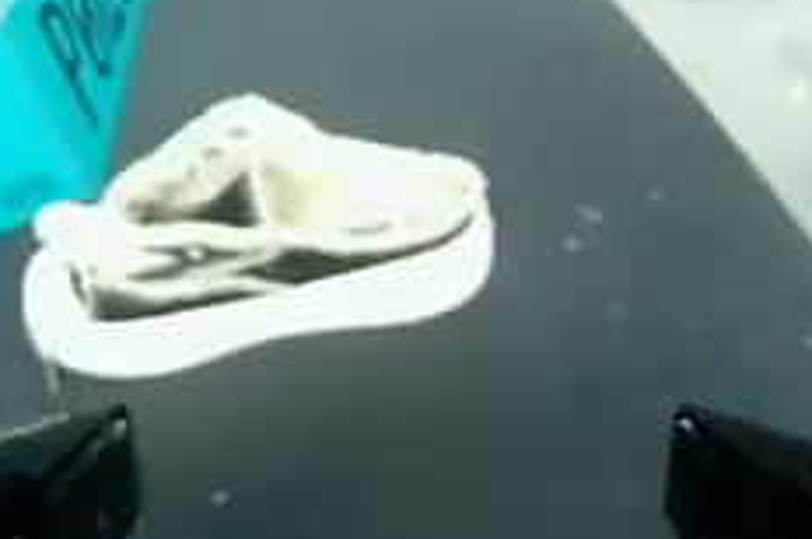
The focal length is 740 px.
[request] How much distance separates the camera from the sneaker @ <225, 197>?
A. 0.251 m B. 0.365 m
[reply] B
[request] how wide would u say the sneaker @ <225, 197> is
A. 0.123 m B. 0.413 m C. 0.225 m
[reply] A
